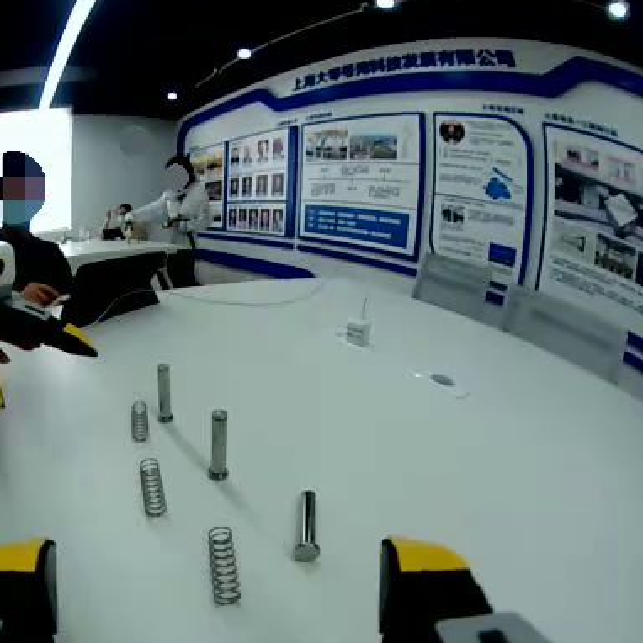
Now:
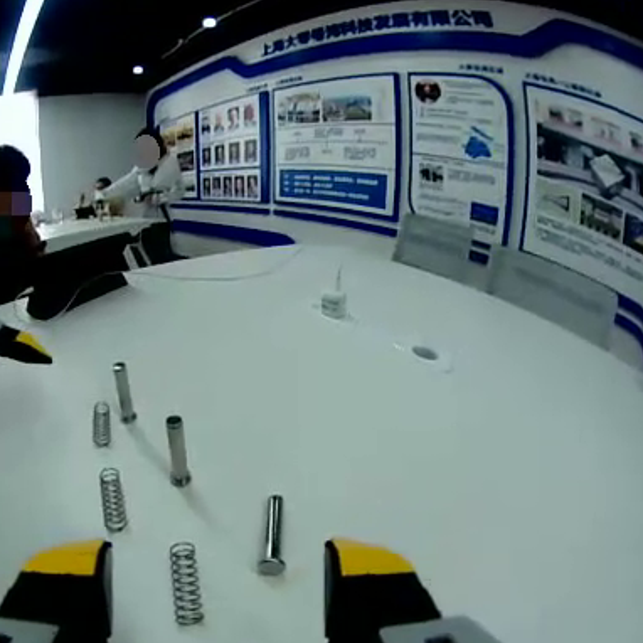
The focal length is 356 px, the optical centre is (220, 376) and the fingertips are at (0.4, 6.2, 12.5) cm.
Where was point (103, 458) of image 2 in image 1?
[141, 451]
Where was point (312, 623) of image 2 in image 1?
[344, 607]
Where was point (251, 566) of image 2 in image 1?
[286, 552]
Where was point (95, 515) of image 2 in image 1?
[133, 501]
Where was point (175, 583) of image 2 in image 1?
[213, 565]
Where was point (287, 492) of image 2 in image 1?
[318, 488]
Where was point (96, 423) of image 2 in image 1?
[134, 420]
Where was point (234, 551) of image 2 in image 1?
[269, 539]
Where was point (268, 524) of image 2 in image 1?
[301, 516]
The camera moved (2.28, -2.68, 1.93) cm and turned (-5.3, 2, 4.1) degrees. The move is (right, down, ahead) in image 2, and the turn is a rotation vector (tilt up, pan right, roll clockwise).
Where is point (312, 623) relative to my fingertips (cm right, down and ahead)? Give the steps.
Match in image 1: (344, 607)
Lens distortion: too large to triangulate
Depth by eye ≈ 16.1 cm
Right of the camera ≈ 5.2 cm
Down from the camera ≈ 14.0 cm
From the fingertips = (right, down, depth) - fingertips = (5.2, 14.0, 16.1) - (0.4, 6.2, 12.5) = (4.8, 7.8, 3.6) cm
Would the fingertips close on that exact spot? no
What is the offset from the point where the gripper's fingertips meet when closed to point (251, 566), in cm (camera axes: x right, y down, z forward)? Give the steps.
Match in image 1: (286, 552)
Lens distortion: significant, but it mostly cancels in the depth
With the camera's turn undone = (286, 552) rotated by (5.3, -2, -4.1) degrees = (282, 507)
Parallax in y = 507 - 566 = -59 px
Pixels from centre = 507 - 376 = 131 px
Depth = (focal length · move down - pixels from centre · move ahead) / parallax = (356 · (-2.68) - 131 · 1.93) / (-59) = (-954.08 - 252.83) / (-59) = -1206.91 / (-59) = 20.5 cm
Right of the camera ≈ 2.0 cm
Down from the camera ≈ 12.2 cm
From the fingertips = (right, down, depth) - fingertips = (2.0, 12.2, 20.5) - (0.4, 6.2, 12.5) = (1.6, 6.0, 8.0) cm
Would the fingertips close on that exact spot? no
